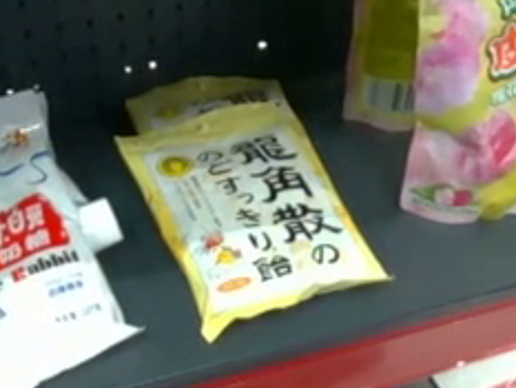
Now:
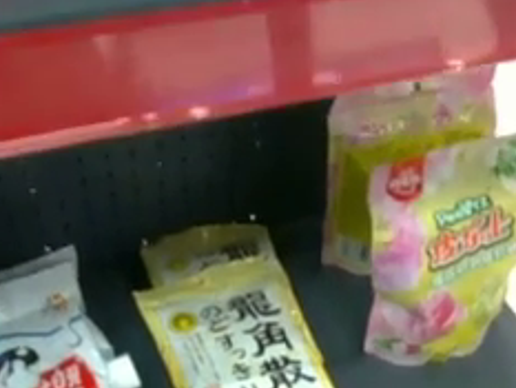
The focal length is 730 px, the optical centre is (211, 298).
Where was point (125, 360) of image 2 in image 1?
[102, 205]
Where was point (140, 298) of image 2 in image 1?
[123, 143]
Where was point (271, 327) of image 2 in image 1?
[285, 171]
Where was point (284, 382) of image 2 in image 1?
[303, 232]
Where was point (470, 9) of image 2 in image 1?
out of view
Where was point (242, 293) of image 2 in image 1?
[249, 138]
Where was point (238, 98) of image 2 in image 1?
out of view
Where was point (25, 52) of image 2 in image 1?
out of view
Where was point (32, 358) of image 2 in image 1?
out of view
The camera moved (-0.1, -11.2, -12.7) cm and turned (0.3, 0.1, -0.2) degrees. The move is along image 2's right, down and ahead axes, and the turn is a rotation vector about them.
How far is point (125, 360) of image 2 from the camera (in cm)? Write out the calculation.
Match in image 1: (102, 205)
Lens distortion: small
Without the rotation = (102, 205) rotated by (-0.3, -0.1, 0.2) degrees = (101, 208)
Parallax in y = 208 - 360 = -152 px
Pixels from centre = 208 - 298 = -90 px
Depth = (focal length × move down - pixels from centre × move ahead) / parallax = (730 × (-11.2) - (-90) × (-12.7)) / (-152) = (-8176 - 1143) / (-152) = -9319 / (-152) = 61.3 cm
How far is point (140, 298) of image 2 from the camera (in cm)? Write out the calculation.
Match in image 1: (123, 143)
Lens distortion: small
Without the rotation = (123, 143) rotated by (-0.3, -0.1, 0.2) degrees = (122, 147)
Parallax in y = 147 - 298 = -151 px
Pixels from centre = 147 - 298 = -151 px
Depth = (focal length × move down - pixels from centre × move ahead) / parallax = (730 × (-11.2) - (-151) × (-12.7)) / (-151) = (-8176 - 1917.7) / (-151) = -10093.7 / (-151) = 66.8 cm
